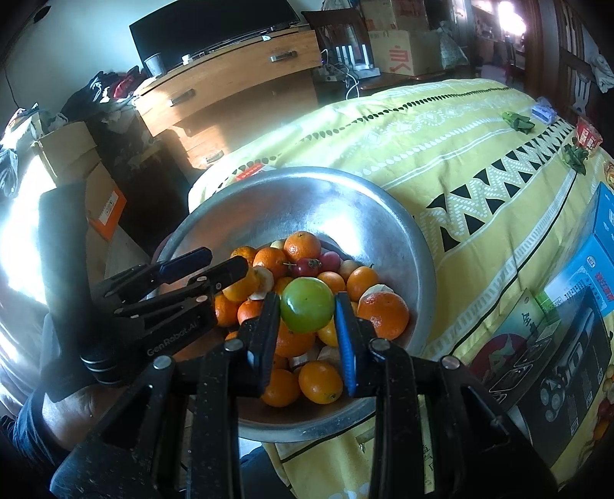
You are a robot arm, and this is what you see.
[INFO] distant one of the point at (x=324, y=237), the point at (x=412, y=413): the point at (x=324, y=237)
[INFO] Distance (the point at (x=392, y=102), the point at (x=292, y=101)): 64.5 cm
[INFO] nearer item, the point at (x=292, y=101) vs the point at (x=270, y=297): the point at (x=270, y=297)
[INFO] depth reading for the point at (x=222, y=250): 29.4 cm
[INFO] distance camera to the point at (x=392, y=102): 54.5 cm
